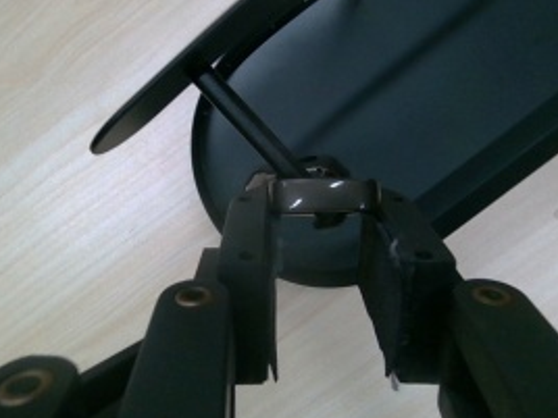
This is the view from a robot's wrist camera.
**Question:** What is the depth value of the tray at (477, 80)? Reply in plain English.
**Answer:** The tray at (477, 80) is at a depth of 26 cm.

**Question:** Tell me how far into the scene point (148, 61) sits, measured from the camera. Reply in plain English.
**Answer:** From the viewpoint of this photo, point (148, 61) is 26 cm away.

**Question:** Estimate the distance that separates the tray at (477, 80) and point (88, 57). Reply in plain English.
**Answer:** Between the tray at (477, 80) and point (88, 57), the distance is 23 cm.

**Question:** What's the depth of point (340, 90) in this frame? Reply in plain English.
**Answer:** In camera coordinates, point (340, 90) has a depth of 26 cm.

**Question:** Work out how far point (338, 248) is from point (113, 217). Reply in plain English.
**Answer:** The 3D distance between point (338, 248) and point (113, 217) comes to 14 cm.

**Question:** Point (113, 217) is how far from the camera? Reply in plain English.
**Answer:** The camera sees point (113, 217) at a depth of 27 cm.

